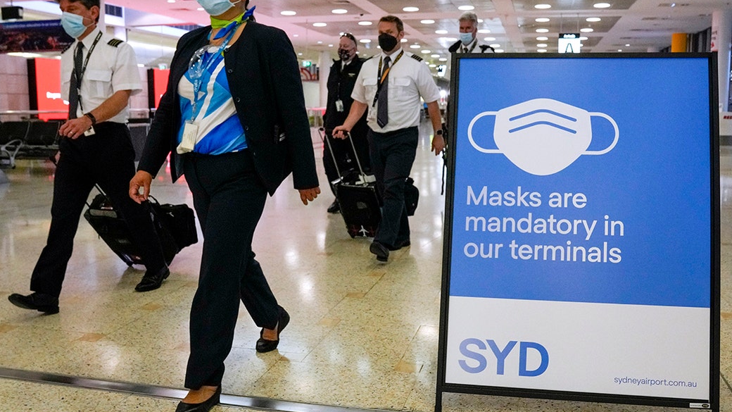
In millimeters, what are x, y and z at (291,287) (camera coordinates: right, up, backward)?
(-450, -489, -4379)

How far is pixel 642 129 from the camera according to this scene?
7.78 ft

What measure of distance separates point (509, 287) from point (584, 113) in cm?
62

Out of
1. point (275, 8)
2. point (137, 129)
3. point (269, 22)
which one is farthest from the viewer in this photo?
point (269, 22)

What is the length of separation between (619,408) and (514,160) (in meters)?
0.99

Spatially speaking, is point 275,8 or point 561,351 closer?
point 561,351

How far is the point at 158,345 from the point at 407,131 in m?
2.43

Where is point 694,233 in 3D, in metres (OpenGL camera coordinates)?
(1.05, -0.09, -2.36)

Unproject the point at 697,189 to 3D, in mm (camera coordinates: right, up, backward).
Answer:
(1056, 51, -2347)

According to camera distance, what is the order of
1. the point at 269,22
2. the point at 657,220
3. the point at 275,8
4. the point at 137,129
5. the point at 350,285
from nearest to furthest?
the point at 657,220 → the point at 350,285 → the point at 137,129 → the point at 275,8 → the point at 269,22

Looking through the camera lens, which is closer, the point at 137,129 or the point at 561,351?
the point at 561,351

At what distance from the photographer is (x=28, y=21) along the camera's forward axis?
50.8ft

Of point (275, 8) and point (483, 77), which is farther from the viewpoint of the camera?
point (275, 8)

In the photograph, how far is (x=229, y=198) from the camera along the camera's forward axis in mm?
2565

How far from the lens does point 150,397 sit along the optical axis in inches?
107

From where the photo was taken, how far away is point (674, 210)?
7.75 ft

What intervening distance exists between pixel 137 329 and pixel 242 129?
1469 mm

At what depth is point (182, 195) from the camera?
8.63 metres

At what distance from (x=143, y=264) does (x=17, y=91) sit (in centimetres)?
1700

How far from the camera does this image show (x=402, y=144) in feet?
16.6

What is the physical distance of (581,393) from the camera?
2.43 meters

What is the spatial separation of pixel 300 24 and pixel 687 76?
1934 centimetres

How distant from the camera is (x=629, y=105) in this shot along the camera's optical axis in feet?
7.81
